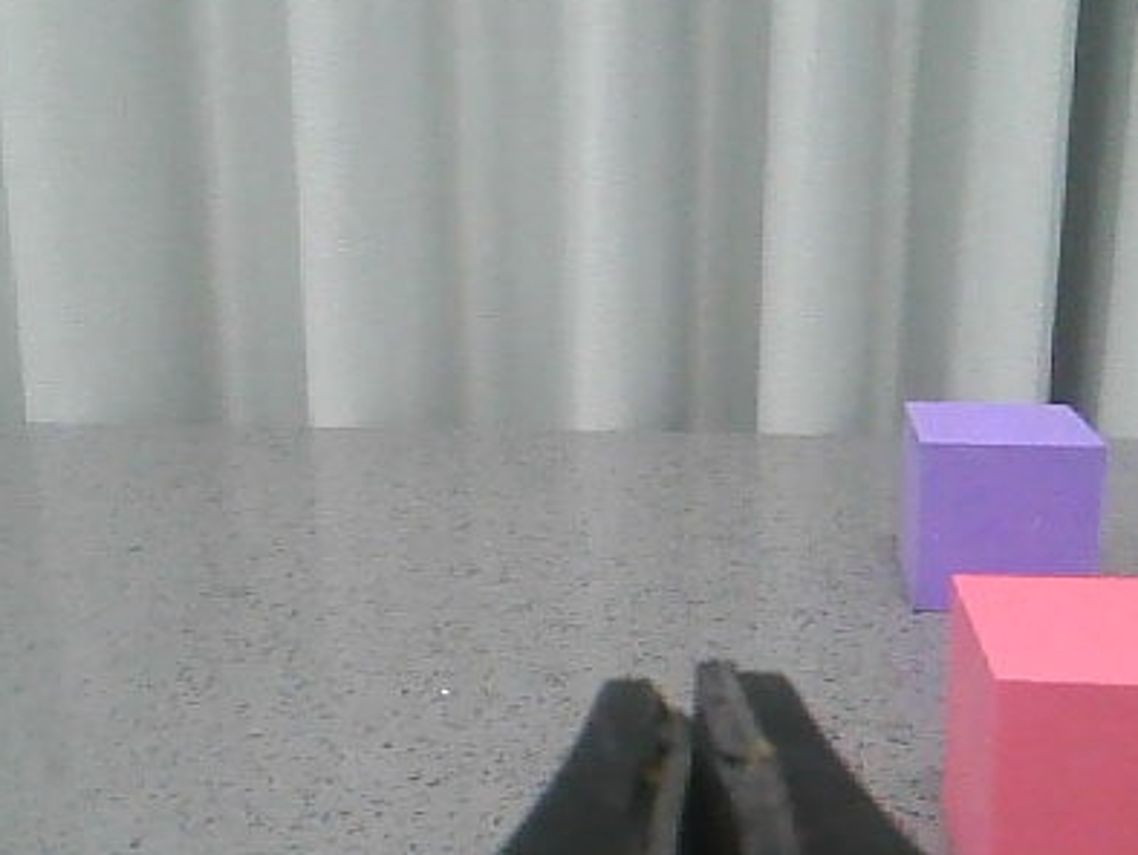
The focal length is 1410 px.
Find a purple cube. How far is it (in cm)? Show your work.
Pixel: (1003, 504)
Edge pixels: (906, 506), (1102, 510)
Size in the image = sqrt((1102 - 906)**2 + (510 - 506)**2) = 196 px
Physical size ~ 6.4 cm
Depth = focal length * physical size / size in the image = 1410 * 6.4 / 196 = 46.0 cm
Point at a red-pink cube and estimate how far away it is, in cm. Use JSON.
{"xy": [1116, 755], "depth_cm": 28.2}
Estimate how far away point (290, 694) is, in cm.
41.1
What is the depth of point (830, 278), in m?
0.700
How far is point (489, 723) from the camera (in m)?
0.393
